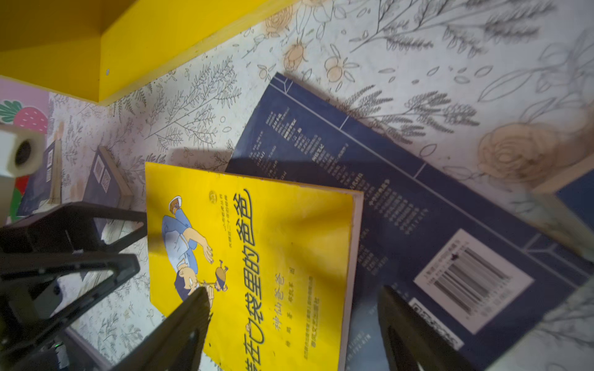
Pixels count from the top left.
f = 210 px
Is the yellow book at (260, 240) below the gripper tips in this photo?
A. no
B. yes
A
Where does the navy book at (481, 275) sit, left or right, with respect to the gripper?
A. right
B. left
A
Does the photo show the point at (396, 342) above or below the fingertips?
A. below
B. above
A
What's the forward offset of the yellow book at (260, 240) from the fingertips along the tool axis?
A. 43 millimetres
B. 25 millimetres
A
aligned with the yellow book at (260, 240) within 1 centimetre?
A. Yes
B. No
B
